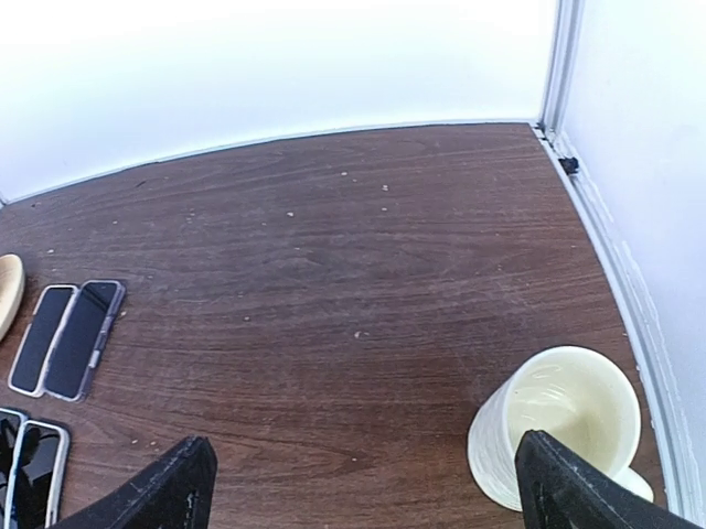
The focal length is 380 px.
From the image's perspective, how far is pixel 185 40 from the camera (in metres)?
0.421

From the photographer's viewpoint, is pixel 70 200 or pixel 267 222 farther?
pixel 70 200

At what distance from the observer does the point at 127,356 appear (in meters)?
0.326

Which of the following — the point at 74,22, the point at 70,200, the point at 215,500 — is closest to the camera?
the point at 215,500

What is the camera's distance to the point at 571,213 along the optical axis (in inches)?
14.68

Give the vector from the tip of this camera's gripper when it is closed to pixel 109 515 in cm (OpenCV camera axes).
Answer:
(-5.3, -0.2, -4.0)

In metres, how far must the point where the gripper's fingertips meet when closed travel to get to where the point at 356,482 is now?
0.184

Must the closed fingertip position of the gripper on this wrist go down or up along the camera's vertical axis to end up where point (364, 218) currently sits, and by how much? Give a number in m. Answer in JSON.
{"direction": "up", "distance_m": 0.101}

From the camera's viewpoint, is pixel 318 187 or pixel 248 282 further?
pixel 318 187

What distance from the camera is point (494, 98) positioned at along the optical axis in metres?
0.491

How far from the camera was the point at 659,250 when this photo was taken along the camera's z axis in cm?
30.2

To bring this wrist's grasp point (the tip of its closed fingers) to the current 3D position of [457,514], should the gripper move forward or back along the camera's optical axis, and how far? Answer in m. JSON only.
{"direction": "forward", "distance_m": 0.125}

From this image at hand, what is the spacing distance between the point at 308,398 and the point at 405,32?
0.444 m

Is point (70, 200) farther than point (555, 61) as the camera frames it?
Yes

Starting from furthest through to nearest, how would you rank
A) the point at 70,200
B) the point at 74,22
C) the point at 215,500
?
the point at 70,200 > the point at 74,22 > the point at 215,500

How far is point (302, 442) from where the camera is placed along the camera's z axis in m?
0.265

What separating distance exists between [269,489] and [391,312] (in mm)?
182

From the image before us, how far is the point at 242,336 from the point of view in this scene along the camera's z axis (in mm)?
329

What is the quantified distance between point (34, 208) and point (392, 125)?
0.702 meters

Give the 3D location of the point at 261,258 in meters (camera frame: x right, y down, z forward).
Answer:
(-0.101, -0.004, 0.385)

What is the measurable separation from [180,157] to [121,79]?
0.542 feet

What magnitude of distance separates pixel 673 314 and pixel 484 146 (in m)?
0.312

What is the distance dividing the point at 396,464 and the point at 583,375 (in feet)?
0.477

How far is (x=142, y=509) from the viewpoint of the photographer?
0.061 metres

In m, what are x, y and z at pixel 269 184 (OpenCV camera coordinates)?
(-0.113, -0.098, 0.461)

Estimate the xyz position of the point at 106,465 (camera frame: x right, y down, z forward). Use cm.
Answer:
(-23.3, 18.8, 25.5)

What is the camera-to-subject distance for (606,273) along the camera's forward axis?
0.320 metres
